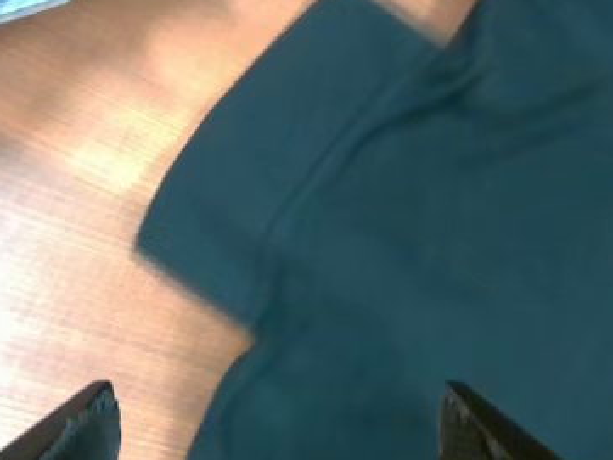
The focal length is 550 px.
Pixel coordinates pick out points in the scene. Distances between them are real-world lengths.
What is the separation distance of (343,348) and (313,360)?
0.057 feet

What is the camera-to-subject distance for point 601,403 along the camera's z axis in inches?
13.45

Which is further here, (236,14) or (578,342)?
(578,342)

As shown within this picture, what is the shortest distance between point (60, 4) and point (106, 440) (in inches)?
8.23

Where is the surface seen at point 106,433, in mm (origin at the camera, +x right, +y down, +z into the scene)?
(-33, 33, 89)

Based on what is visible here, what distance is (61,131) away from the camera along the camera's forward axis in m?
0.239

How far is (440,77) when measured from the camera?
0.307 meters

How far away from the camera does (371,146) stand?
29.2cm

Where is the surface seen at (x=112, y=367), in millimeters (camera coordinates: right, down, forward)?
(-87, 62, 245)

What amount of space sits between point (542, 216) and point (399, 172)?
3.82 inches

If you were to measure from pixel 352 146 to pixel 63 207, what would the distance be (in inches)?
5.68

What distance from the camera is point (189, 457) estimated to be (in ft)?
0.841

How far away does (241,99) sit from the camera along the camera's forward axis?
0.269m

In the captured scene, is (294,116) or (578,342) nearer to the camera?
(294,116)

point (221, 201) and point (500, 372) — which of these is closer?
point (221, 201)

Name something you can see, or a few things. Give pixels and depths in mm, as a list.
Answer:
- shirt (554, 213): 333 mm

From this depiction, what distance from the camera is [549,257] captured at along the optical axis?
331 mm

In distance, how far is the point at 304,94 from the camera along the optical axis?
0.280 m
